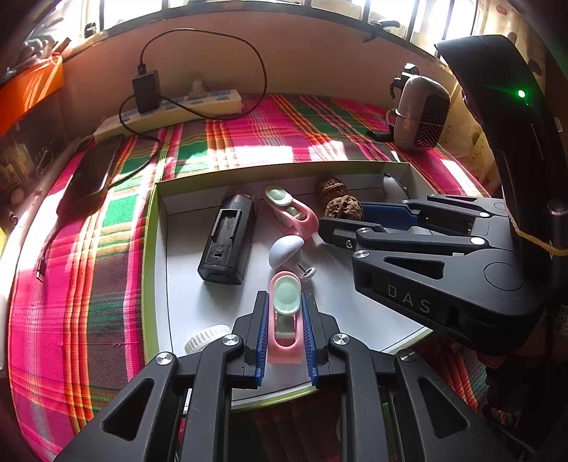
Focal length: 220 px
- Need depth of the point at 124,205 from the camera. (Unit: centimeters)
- I'd estimate 16.7 centimeters.
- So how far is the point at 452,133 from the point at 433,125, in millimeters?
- Around 458 millimeters, point to point.
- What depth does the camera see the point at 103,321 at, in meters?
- 0.106 meters from the camera.
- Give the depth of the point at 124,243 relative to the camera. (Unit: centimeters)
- I'd estimate 14.4 centimeters.
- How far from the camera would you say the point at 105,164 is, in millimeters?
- Depth: 187 millimeters.
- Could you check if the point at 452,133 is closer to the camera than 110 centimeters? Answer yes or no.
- yes
